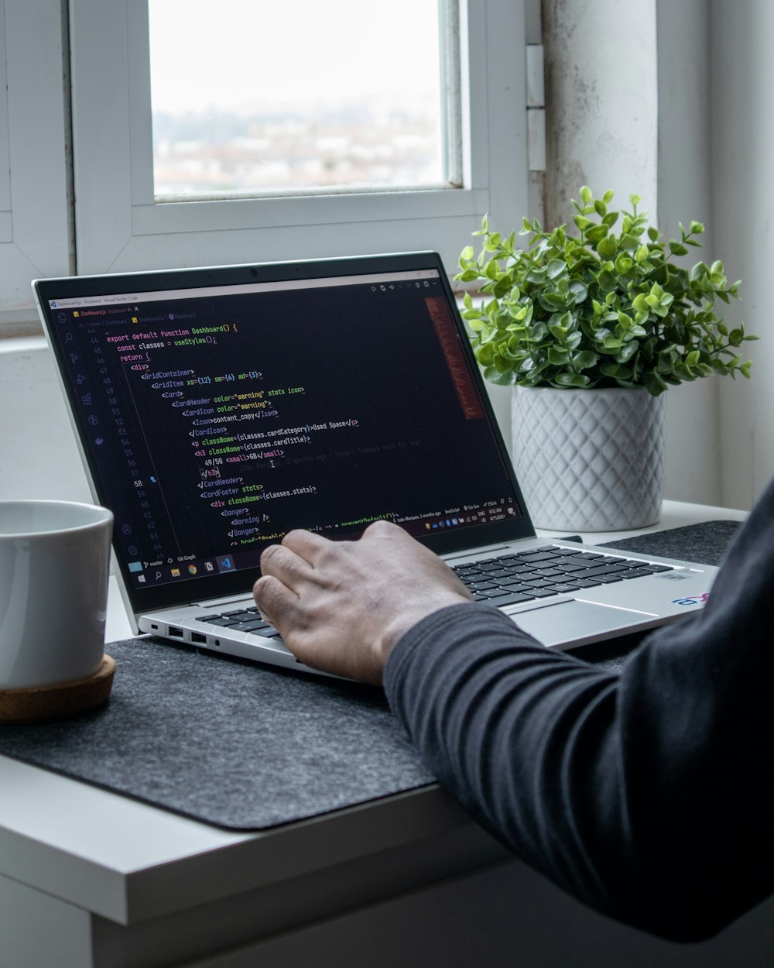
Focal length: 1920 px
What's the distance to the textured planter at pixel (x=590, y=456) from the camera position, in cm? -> Roughly 132.9 cm
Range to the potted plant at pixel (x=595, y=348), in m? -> Roughly 1.323 m
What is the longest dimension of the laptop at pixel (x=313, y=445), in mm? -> Roughly 426 mm
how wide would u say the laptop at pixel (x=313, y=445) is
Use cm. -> Roughly 26.0 cm
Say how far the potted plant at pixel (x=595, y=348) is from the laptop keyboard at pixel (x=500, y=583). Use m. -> Roughly 0.265 m
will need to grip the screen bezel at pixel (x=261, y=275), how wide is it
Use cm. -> Roughly 29.6 cm
